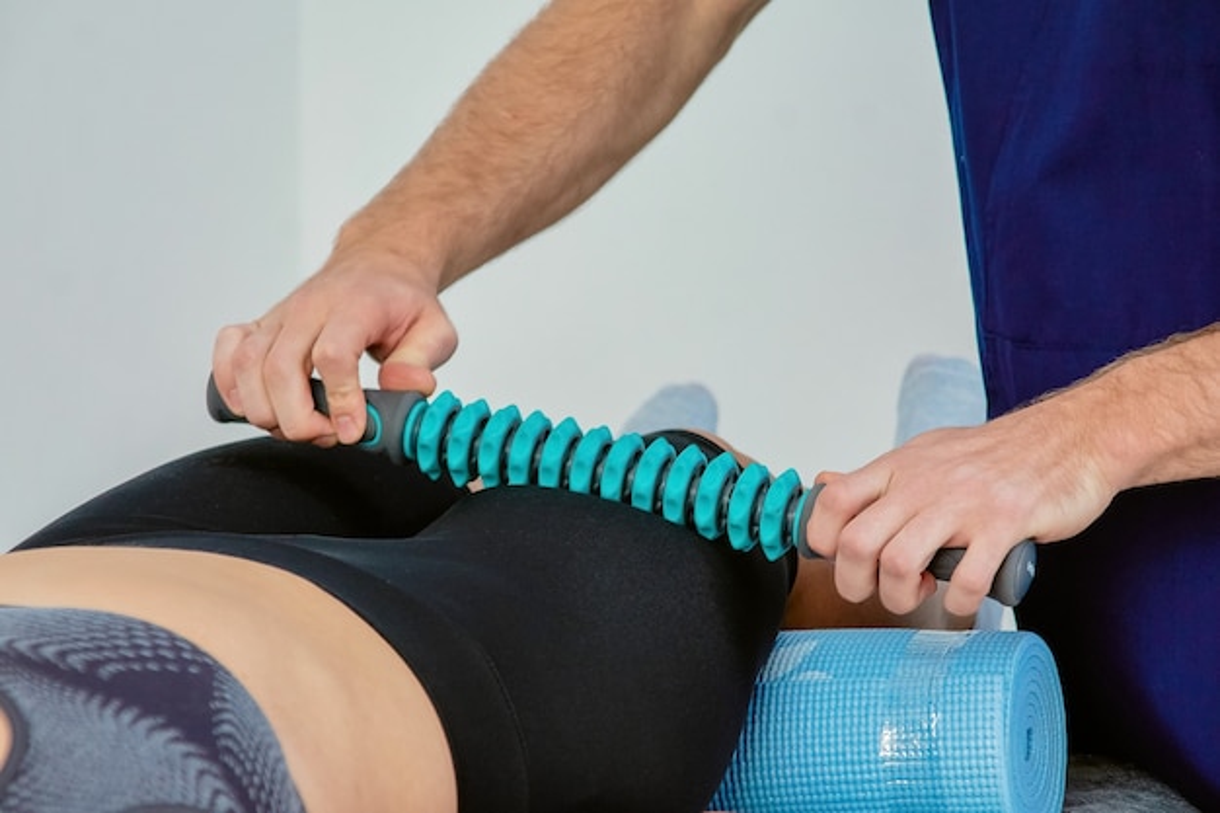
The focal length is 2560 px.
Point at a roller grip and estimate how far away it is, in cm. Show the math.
Location: (952, 558)
Endpoints: (798, 521), (1031, 580)
Size in the image = √((1031 - 798)² + (580 - 521)²) = 240 px
Real size ≈ 12.1 cm
Distance = focal length · real size / size in the image = 2560 · 12.1 / 240 = 129.1 cm
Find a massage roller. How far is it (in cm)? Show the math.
Location: (610, 472)
Endpoints: (213, 385), (1031, 572)
Size in the image = √((1031 - 213)² + (572 - 385)²) = 839 px
Real size ≈ 44.4 cm
Distance = focal length · real size / size in the image = 2560 · 44.4 / 839 = 135.5 cm
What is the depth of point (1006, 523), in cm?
128.1
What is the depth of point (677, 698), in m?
1.26
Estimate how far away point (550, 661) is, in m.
1.20
